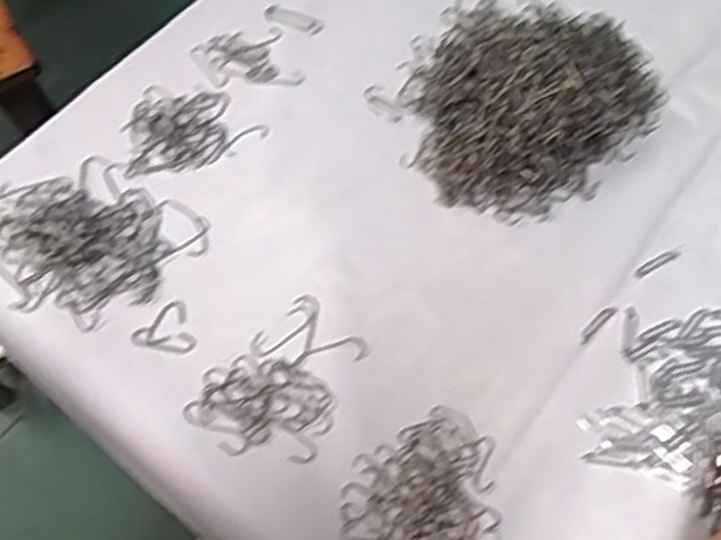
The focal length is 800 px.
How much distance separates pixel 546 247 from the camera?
1.772 ft

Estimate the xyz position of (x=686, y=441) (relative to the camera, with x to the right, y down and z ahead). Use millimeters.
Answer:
(198, 104, 481)

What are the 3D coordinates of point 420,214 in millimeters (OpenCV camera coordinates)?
(42, -38, 552)

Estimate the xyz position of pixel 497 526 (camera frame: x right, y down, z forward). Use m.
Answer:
(0.080, 0.148, 0.463)

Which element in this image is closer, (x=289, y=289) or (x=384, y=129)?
(x=289, y=289)

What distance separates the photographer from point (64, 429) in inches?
49.95

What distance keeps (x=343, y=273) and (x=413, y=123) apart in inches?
5.19

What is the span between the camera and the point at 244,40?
0.61 m

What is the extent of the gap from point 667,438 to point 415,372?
0.16 meters

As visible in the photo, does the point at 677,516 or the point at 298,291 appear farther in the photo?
the point at 298,291

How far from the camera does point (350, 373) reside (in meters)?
0.50

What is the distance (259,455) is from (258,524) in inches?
1.53

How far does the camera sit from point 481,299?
1.716ft

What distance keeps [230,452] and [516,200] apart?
25.2 centimetres

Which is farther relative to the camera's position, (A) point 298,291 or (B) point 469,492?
(A) point 298,291

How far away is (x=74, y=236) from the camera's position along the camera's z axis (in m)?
0.53

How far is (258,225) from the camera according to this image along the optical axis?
54.2cm

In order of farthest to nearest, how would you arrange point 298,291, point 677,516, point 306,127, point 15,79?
point 15,79 → point 306,127 → point 298,291 → point 677,516

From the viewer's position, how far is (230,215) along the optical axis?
21.46 inches

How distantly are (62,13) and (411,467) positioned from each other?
1448mm

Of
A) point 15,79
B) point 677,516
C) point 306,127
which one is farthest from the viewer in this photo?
point 15,79

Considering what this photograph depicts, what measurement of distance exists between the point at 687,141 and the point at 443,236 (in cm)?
19.7

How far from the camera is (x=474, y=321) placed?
517 mm
